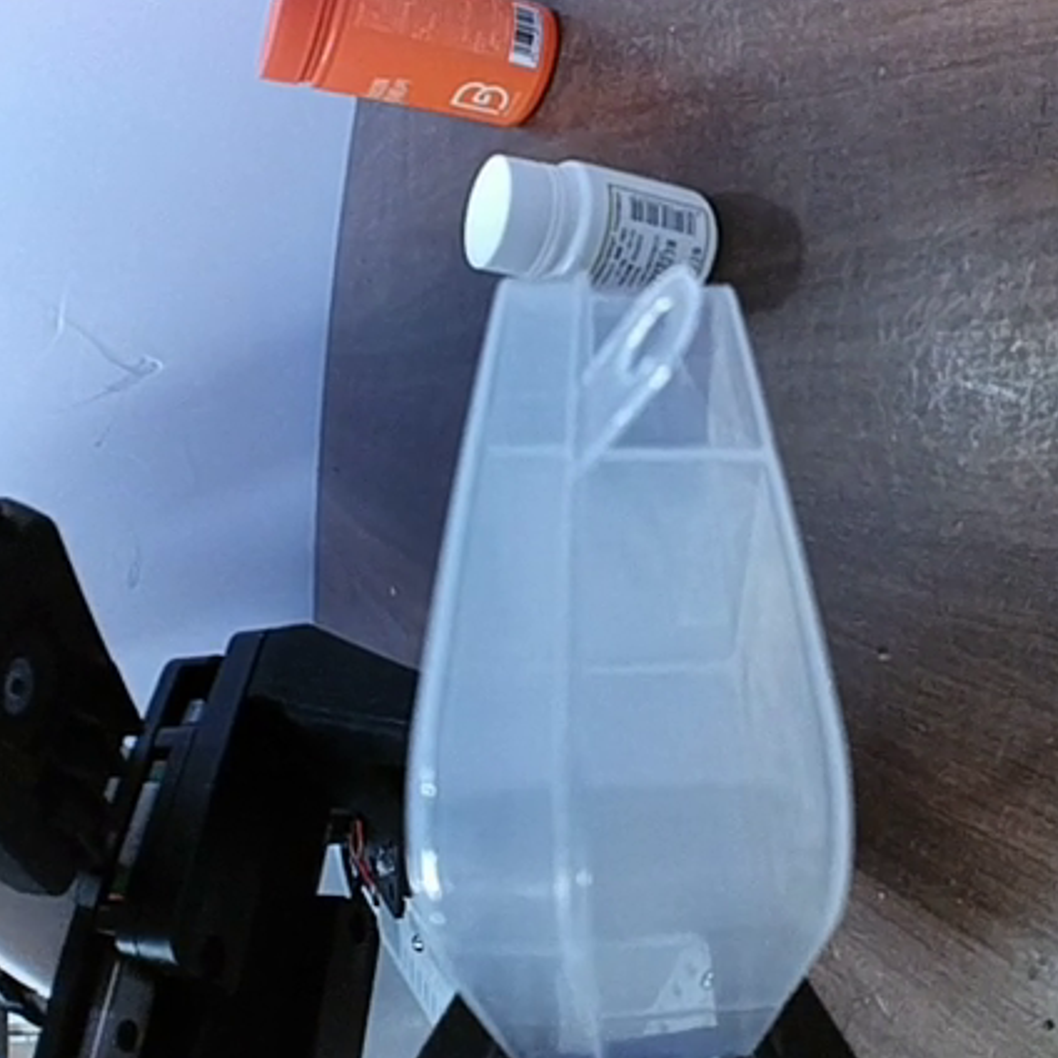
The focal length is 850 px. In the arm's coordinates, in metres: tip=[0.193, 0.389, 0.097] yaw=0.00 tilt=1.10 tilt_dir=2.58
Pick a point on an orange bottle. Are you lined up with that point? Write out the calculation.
Orange bottle: pixel (378, 33)
Where the gripper would land if lowered vertically: (1030, 827)
Offset right in the image ≈ -0.166 m
Offset up in the image ≈ 0.237 m
Image right, in the arm's axes = (cos(yaw), sin(yaw)) = (cos(0.00), sin(0.00)) = (1.000, 0.000)
Image up, in the arm's axes = (-sin(yaw), cos(yaw)) = (0.000, 1.000)
Move = offset right × image right + offset up × image up = -0.166 × (1.000, 0.000) + 0.237 × (0.000, 1.000) = (-0.166, 0.237) m
Target = tip + move = (0.193, 0.389) + (-0.166, 0.237) = (0.027, 0.626) m
Distance to move = √((-0.166)² + 0.237²) = 0.289 m
Lined up (within 0.02 m)? 0.289 ≥ 0.02, so no
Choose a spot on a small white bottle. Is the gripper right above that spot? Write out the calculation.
Small white bottle: pixel (540, 220)
Where the gripper would land if lowered vertically: (1030, 827)
Offset right in the image ≈ -0.083 m
Offset up in the image ≈ 0.131 m
Image right, in the arm's axes = (cos(yaw), sin(yaw)) = (cos(0.00), sin(0.00)) = (1.000, 0.000)
Image up, in the arm's axes = (-sin(yaw), cos(yaw)) = (0.000, 1.000)
Move = offset right × image right + offset up × image up = -0.083 × (1.000, 0.000) + 0.131 × (0.000, 1.000) = (-0.083, 0.131) m
Target = tip + move = (0.193, 0.389) + (-0.083, 0.131) = (0.110, 0.520) m
Distance to move = √((-0.083)² + 0.131²) = 0.155 m
Lined up (within 0.02 m)? 0.155 ≥ 0.02, so no
